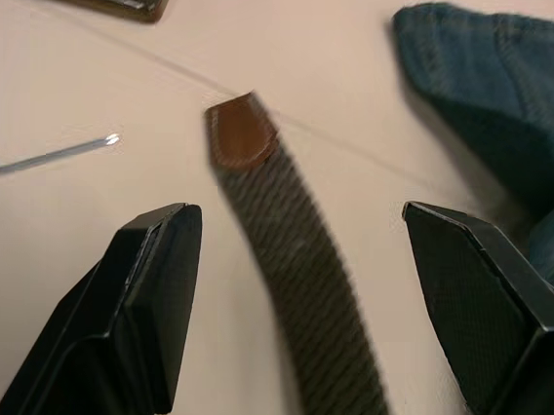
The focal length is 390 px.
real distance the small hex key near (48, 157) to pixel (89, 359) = 120 mm.
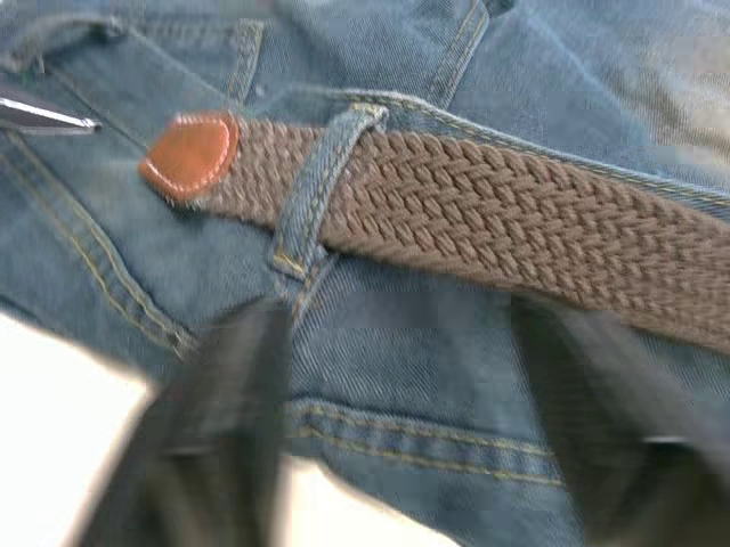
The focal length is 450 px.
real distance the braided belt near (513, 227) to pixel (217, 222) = 73 mm.
